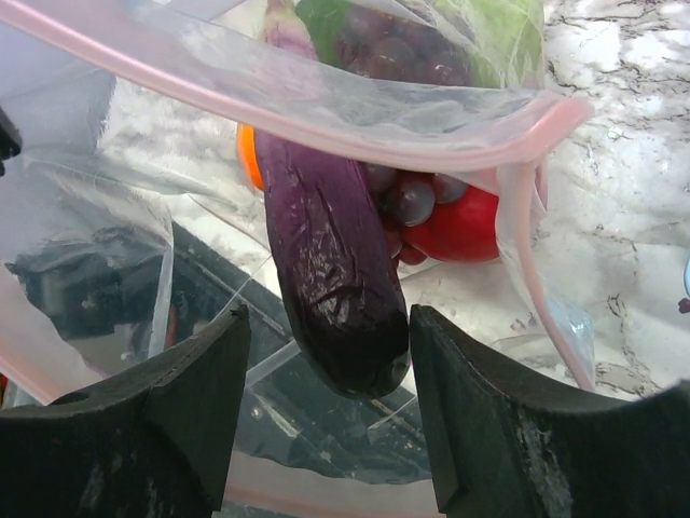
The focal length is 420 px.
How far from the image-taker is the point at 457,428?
0.286 feet

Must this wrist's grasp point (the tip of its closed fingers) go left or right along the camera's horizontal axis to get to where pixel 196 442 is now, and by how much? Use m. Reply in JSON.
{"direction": "left", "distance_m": 0.028}

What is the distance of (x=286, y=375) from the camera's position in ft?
1.268

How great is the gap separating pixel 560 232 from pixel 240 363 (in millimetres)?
219

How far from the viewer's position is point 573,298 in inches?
10.26

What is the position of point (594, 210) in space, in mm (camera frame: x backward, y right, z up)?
(-255, 150, 31)

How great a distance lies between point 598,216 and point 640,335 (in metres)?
0.073

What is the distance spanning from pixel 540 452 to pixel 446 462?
53 millimetres

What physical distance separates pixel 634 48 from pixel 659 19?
0.017 meters

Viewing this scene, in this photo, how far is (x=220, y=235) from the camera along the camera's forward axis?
0.439 m

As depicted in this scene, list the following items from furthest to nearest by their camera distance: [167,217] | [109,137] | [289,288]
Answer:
[109,137] > [167,217] > [289,288]

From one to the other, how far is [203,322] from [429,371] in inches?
14.73

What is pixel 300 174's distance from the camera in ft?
0.493

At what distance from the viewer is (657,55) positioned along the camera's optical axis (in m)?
0.239

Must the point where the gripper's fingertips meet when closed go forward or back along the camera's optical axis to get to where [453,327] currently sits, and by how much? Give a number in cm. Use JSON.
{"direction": "back", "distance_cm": 2.9}

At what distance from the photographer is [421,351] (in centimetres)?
12.9

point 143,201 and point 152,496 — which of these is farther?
point 143,201

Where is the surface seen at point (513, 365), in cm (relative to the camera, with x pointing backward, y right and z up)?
(-9.0, 3.5, -2.2)

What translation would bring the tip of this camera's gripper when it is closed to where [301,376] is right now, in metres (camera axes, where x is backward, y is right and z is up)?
(-0.228, -0.036, -0.082)

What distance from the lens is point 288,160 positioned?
152mm

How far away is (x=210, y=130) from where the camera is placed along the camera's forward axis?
45.0 centimetres

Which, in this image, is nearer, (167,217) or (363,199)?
(363,199)

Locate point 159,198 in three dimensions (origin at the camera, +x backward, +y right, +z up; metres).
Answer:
(-0.496, -0.223, 0.075)

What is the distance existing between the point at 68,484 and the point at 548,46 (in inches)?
12.59

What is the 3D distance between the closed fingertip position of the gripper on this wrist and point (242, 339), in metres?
0.032

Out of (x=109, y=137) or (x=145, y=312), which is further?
(x=109, y=137)

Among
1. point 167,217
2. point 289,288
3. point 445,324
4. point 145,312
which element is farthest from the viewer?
point 167,217
